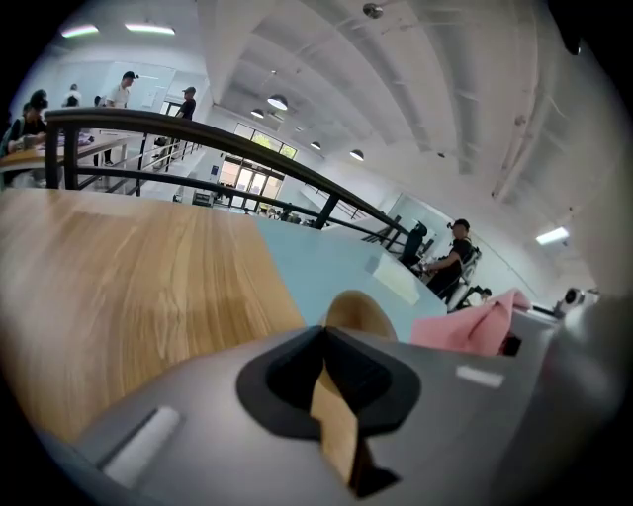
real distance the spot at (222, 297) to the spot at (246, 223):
344 mm
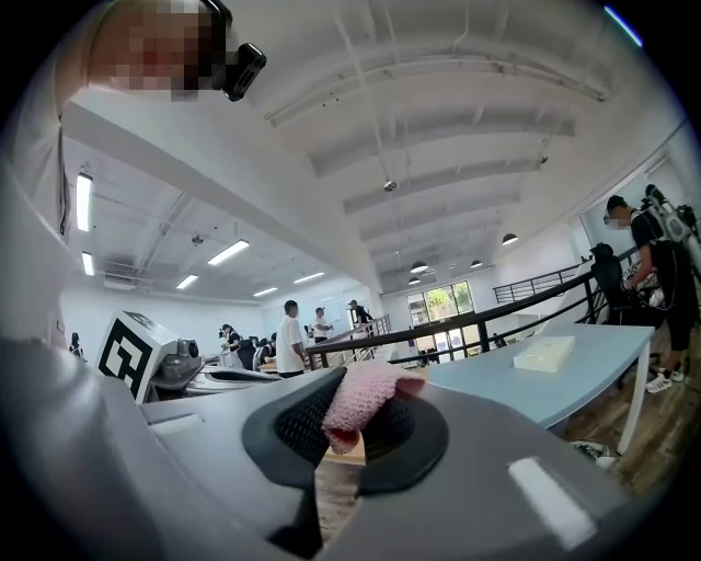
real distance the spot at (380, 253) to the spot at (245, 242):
5062 mm
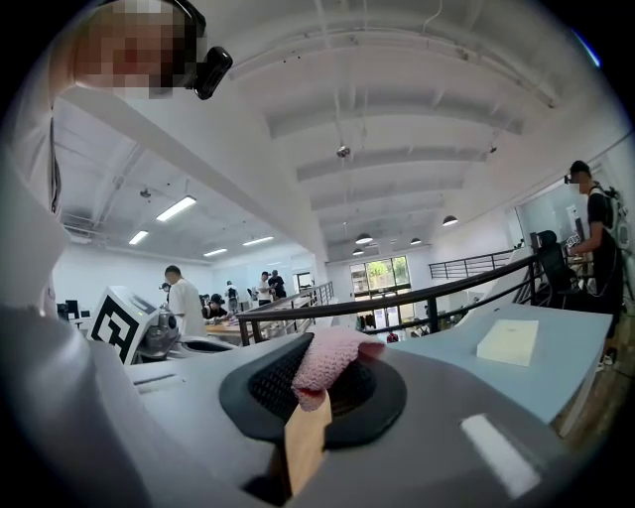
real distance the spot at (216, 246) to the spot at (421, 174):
8848 mm
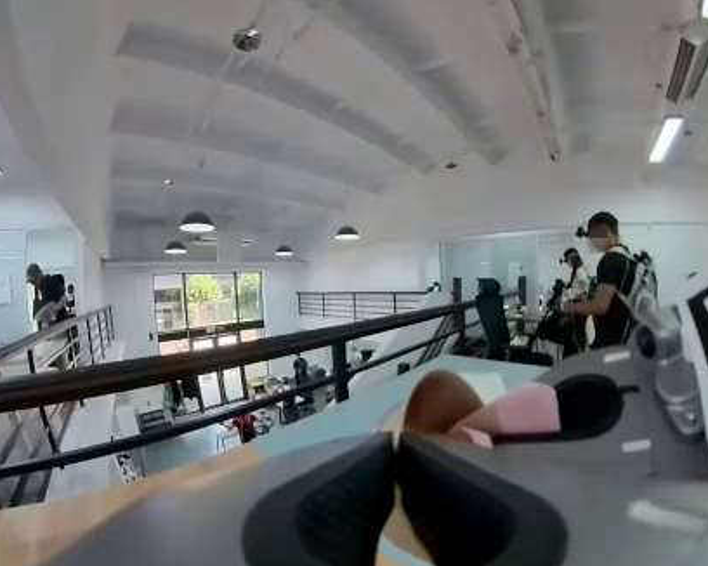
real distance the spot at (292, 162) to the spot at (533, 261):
5315 mm
